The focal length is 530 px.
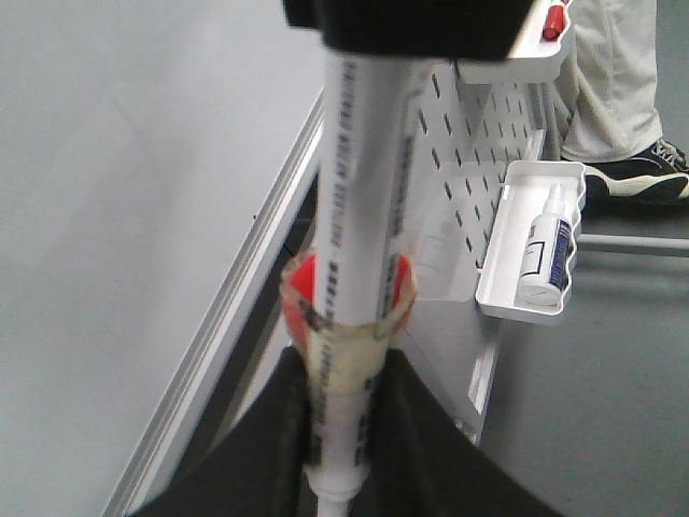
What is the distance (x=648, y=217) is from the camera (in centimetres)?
105.5

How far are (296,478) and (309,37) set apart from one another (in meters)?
0.23

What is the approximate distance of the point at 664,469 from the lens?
81.4 centimetres

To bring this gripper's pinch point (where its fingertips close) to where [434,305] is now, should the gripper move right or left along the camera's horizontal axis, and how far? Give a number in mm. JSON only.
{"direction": "right", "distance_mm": 77}

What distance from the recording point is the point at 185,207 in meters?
0.20

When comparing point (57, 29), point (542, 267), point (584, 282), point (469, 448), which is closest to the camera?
point (469, 448)

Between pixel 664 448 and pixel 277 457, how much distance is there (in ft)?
3.14

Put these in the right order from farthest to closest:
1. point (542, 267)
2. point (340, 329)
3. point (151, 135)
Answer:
point (542, 267)
point (151, 135)
point (340, 329)

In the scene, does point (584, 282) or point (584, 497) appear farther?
point (584, 282)

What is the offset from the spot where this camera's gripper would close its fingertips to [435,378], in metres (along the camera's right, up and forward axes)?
(0.076, -0.086, 0.330)

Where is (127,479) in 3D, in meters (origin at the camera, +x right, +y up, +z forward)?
(-0.076, -0.084, 0.187)

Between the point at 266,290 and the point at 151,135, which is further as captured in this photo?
the point at 266,290

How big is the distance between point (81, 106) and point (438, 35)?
135 mm

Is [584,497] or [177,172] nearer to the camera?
[177,172]

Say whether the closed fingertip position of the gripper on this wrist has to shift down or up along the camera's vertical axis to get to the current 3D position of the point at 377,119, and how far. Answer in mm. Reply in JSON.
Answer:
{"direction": "up", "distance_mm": 51}

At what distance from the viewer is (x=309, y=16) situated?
0.246 feet

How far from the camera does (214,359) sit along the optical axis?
21.3cm

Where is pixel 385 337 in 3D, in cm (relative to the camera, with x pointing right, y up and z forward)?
(0.8, -1.9, 10.3)

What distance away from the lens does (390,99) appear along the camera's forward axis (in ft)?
0.26

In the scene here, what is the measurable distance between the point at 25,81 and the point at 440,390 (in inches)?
15.84

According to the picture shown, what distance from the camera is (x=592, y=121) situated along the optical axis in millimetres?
978

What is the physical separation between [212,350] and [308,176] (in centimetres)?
9.6

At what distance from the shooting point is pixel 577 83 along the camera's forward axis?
3.025ft

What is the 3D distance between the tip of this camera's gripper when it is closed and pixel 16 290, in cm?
9.9

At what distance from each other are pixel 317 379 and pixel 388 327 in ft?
0.06

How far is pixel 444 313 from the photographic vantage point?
18.79 inches

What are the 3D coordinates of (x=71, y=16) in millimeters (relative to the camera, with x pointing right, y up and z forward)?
(-81, 65, 159)
